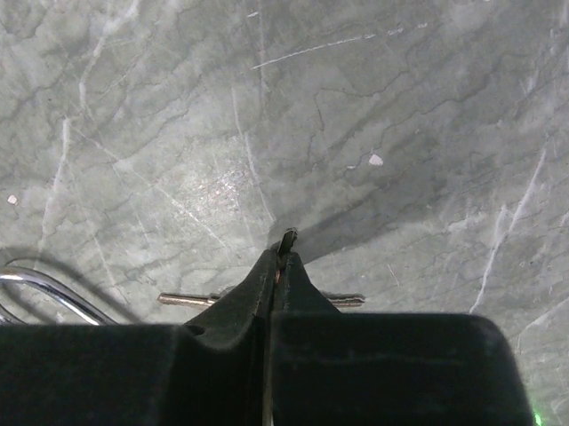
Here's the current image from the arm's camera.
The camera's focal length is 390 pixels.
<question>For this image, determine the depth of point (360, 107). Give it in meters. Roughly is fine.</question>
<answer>0.11 meters.</answer>
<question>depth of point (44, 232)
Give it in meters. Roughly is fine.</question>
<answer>0.16 meters.</answer>
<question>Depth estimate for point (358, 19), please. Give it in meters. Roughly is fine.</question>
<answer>0.10 meters.</answer>
